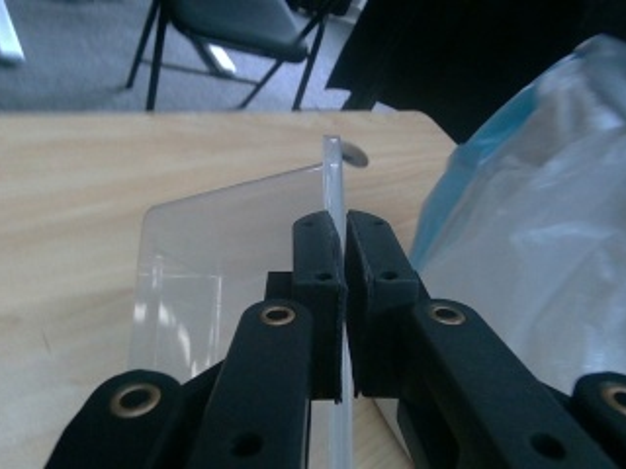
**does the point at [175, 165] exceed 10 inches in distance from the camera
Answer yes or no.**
yes

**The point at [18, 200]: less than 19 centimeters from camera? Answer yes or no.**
no

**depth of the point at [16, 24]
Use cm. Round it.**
138 centimeters

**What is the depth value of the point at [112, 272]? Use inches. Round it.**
12 inches

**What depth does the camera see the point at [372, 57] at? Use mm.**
1477 millimeters

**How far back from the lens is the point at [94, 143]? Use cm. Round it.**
38 centimeters

